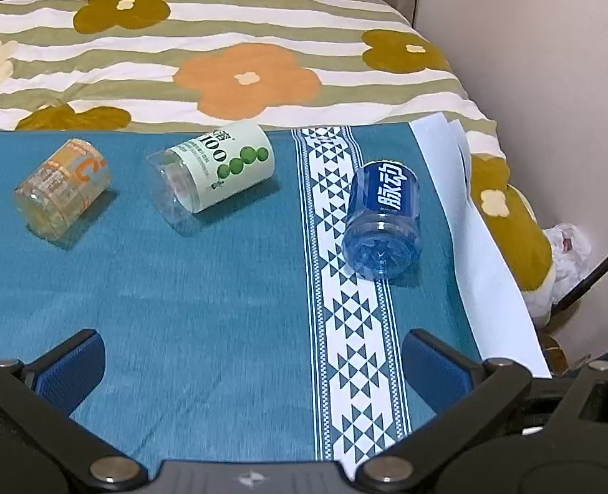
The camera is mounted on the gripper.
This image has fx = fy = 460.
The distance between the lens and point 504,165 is 27.4 inches.
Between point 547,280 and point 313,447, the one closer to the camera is point 313,447.
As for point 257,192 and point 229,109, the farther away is point 229,109.
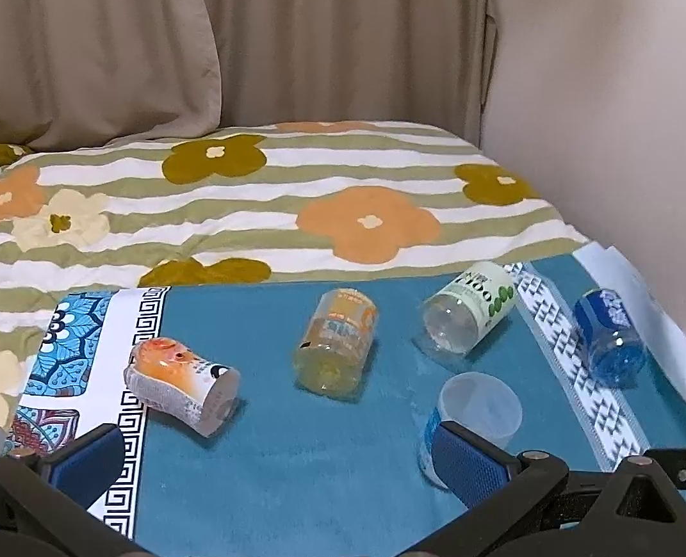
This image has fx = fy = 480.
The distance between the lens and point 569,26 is 41.1 inches.
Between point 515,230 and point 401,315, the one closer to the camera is point 401,315.
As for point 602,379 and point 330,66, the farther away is point 330,66.
